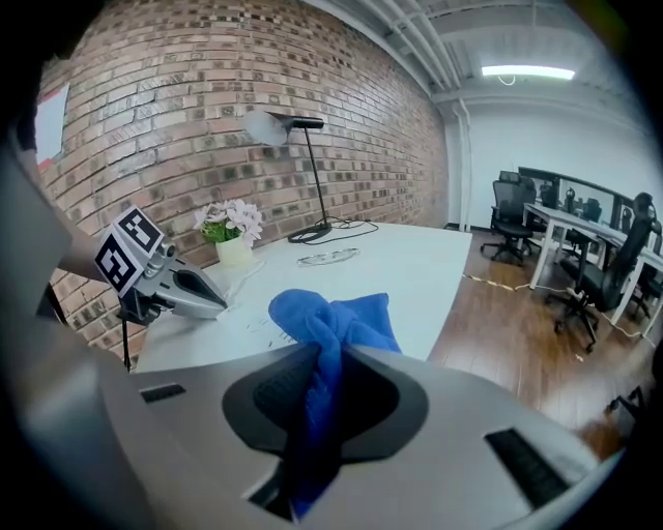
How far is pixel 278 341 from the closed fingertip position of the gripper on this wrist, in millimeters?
94

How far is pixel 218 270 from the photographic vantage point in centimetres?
41.0

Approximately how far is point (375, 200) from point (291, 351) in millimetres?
1096

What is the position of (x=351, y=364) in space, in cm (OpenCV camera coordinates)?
(1.3, 6.4, 8.6)

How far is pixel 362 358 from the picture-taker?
3.15 inches

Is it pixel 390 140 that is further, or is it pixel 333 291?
pixel 390 140

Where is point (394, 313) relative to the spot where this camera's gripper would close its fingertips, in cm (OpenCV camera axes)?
(8.8, 1.1, 7.9)

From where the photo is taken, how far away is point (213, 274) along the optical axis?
0.388 meters

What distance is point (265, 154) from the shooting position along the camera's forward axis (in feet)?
1.641

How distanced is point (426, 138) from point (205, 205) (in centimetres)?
237.2

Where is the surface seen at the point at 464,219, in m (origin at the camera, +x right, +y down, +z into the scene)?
(2.687, -0.864, 2.496)

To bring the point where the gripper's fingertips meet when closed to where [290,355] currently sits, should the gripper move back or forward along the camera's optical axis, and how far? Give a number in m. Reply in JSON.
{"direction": "back", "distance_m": 0.025}

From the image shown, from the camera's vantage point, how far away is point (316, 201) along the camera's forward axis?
2.318ft

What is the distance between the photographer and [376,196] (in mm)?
1007

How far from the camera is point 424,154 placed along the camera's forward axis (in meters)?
1.475

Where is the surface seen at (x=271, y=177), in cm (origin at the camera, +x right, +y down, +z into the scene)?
(-23.0, -33.5, 54.3)

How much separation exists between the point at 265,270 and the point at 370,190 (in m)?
0.875

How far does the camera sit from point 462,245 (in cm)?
33.1

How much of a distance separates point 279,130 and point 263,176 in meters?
0.177

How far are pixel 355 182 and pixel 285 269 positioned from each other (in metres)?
0.738

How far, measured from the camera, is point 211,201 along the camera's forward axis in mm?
427

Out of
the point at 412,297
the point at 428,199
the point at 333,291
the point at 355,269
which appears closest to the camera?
the point at 412,297

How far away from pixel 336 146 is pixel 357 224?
44.0 cm

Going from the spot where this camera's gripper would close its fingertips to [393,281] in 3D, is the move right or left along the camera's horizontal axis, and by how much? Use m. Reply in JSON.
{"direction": "right", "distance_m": 0.112}

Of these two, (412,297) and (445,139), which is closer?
(412,297)

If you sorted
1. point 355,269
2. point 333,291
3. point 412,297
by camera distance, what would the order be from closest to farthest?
point 412,297 → point 333,291 → point 355,269
